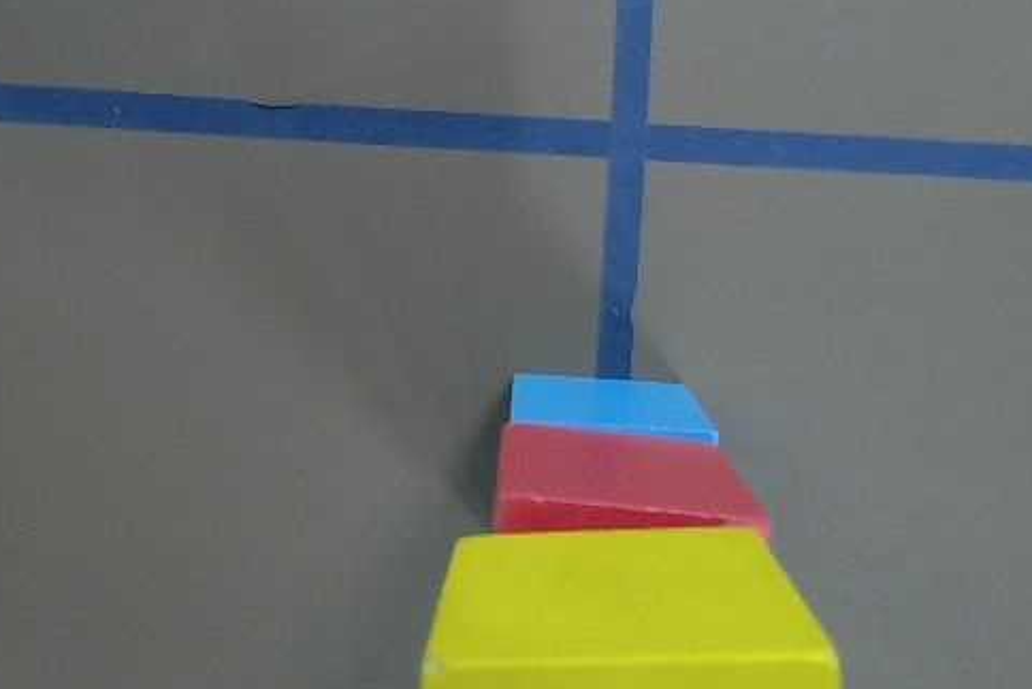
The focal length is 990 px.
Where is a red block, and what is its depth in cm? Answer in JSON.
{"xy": [563, 476], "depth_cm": 19.5}
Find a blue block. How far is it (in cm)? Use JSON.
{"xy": [578, 402], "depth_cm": 24.9}
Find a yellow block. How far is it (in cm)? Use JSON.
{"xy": [621, 634], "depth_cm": 13.4}
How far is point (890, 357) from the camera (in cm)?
27.7
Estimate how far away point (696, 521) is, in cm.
18.3
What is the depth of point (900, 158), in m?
0.273
